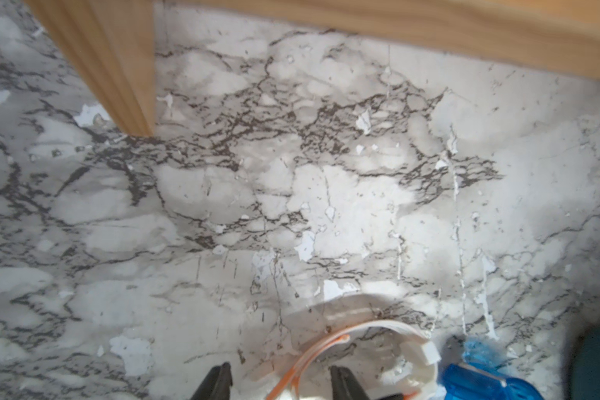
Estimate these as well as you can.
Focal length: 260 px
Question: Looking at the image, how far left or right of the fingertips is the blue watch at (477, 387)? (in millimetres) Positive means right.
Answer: +93

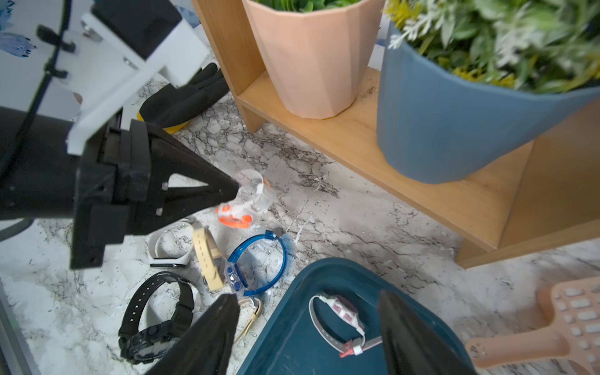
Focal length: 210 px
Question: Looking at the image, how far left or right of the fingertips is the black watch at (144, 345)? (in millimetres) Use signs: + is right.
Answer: -153

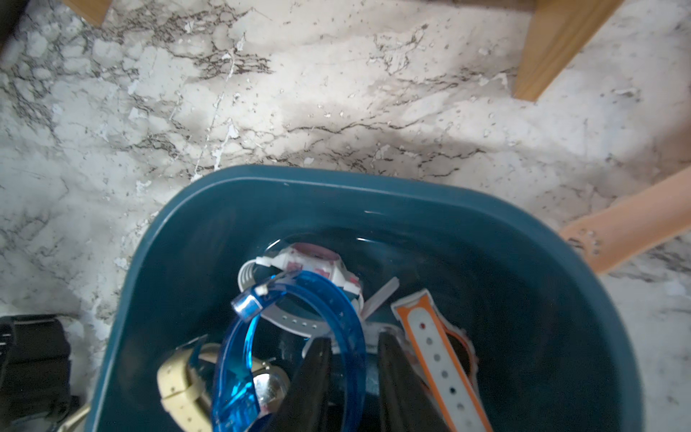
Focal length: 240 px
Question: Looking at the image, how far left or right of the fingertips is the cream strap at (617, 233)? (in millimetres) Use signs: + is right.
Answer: +118

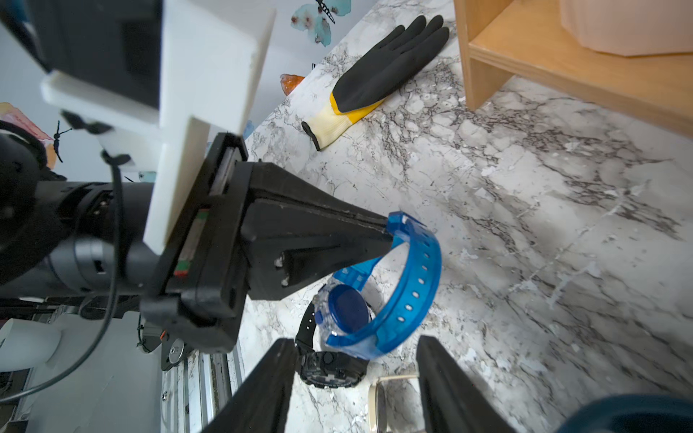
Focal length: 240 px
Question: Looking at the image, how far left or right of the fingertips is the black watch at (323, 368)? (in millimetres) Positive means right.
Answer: -20

